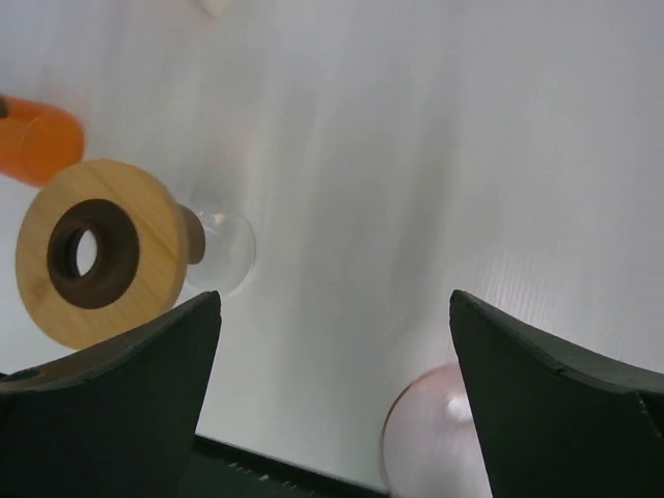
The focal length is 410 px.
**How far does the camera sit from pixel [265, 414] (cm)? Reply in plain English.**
The camera sees pixel [265, 414] at a depth of 36.8 centimeters.

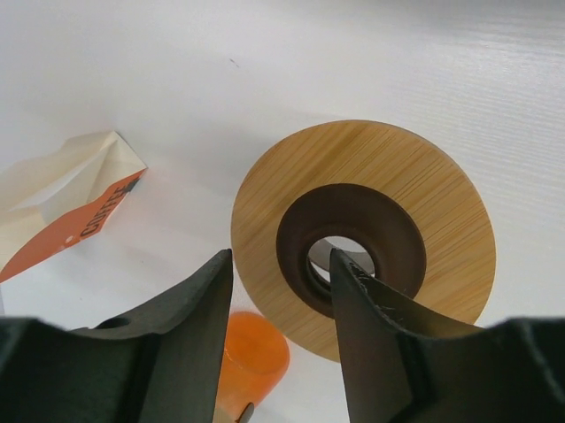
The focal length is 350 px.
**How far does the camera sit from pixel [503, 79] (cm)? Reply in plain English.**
The camera sees pixel [503, 79] at a depth of 23.3 centimeters.

